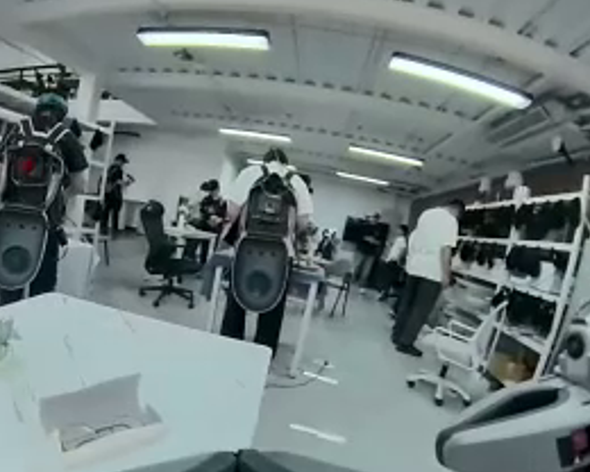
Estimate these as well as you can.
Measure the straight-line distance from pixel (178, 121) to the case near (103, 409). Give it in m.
5.32 m
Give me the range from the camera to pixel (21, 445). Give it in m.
0.30 m
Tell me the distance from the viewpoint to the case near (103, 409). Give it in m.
0.41 m
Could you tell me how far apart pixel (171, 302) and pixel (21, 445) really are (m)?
3.42 m
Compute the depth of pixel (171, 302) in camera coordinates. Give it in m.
3.53 m
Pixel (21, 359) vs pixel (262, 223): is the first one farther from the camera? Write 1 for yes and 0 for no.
0
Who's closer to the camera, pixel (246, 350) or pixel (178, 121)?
Pixel (246, 350)
